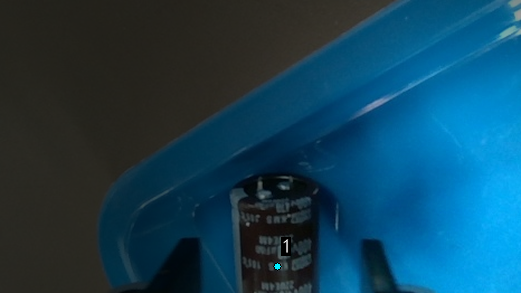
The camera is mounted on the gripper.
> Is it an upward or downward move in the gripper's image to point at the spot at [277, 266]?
Up from the camera's view.
